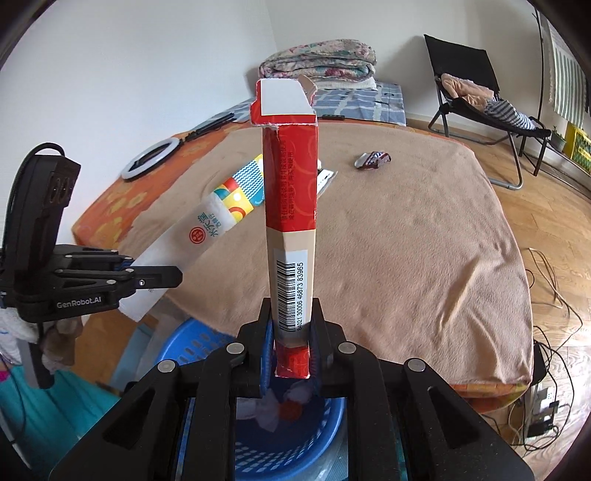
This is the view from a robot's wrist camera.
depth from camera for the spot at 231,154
About 0.490 m
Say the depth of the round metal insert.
I don't see a round metal insert.
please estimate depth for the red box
About 0.068 m
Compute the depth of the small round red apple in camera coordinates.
I don't see a small round red apple.
